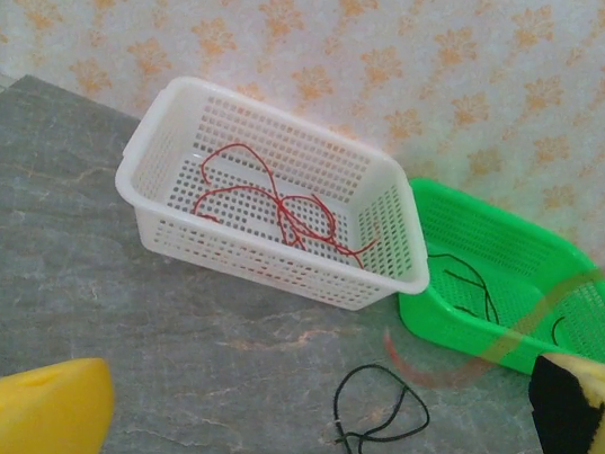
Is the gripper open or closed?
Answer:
It is open.
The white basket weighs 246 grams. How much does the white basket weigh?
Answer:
The white basket weighs 246 grams.
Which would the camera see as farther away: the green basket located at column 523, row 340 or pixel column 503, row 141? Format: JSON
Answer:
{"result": "pixel column 503, row 141"}
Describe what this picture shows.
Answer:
A white plastic basket holding red wires and a green one holding dark wires sit on a grey surface against a flower-patterned wall, with another dark wire lying in front of them and yellow gripper fingers at the bottom edges.
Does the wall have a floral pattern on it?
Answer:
Yes, it does.
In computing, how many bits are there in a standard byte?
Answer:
Eight bits.
